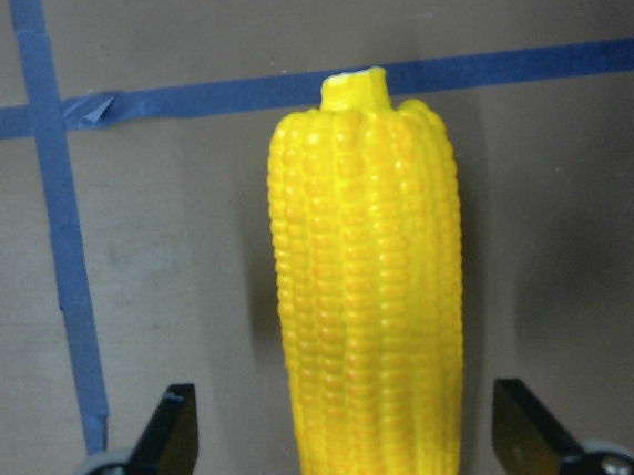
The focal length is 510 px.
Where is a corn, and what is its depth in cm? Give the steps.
Pixel: (364, 200)
Edge pixels: (277, 276), (460, 269)
Apparent size = √((460 - 277)² + (276 - 269)²) = 183 px
True size ≈ 4.8 cm
Depth = focal length · true size / apparent size = 510 · 4.8 / 183 = 13.4 cm
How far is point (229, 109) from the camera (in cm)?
16.2
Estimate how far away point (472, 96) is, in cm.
16.1
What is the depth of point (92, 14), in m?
0.158
